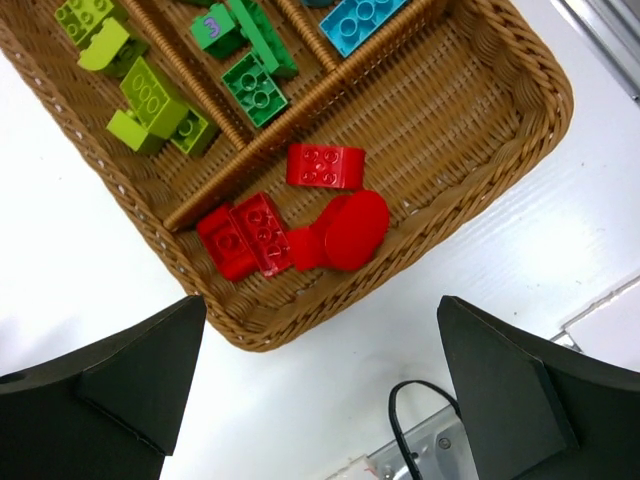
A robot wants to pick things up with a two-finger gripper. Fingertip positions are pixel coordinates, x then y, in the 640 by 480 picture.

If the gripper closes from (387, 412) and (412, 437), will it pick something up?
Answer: No

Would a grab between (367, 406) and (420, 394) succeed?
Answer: Yes

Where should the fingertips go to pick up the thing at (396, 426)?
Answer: [[382, 427], [417, 421]]

